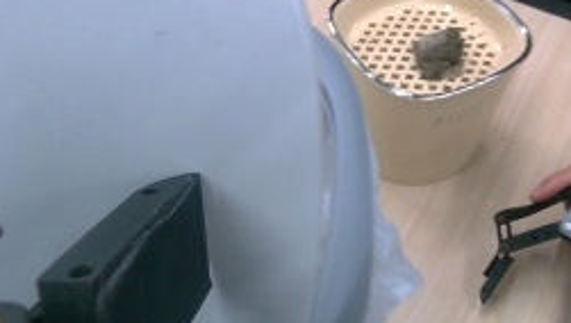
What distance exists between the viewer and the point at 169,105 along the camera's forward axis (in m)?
0.09

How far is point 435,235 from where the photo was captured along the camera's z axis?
41.5 cm

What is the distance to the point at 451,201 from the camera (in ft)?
1.42

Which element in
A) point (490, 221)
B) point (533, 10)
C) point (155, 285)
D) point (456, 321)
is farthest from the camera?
point (533, 10)

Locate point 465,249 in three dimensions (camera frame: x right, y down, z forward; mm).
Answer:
(153, 75, 405)

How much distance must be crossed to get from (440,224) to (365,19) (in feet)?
0.63

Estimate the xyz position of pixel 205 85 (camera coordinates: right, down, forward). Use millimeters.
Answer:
(-14, -14, 91)

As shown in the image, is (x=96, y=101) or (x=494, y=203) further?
(x=494, y=203)

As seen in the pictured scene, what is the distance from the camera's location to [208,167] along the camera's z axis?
0.10 metres

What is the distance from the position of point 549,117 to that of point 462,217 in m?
0.16

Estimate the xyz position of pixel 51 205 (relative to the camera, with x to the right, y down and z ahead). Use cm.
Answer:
(-4.5, 0.9, 10.2)

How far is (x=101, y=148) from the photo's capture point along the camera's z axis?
98 mm

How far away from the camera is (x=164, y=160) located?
0.318 feet

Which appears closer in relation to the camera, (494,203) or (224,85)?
(224,85)

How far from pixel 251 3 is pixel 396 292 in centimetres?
11.4

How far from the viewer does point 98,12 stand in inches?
3.55

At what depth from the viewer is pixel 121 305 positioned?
67 mm

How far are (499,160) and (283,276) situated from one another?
411 mm

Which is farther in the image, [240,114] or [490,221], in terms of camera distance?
[490,221]

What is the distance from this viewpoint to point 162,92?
3.65 inches

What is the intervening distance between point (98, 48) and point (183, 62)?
0.01 m

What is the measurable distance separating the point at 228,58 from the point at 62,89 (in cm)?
3.1

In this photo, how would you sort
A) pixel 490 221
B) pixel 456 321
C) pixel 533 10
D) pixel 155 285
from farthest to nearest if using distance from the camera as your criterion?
pixel 533 10
pixel 490 221
pixel 456 321
pixel 155 285
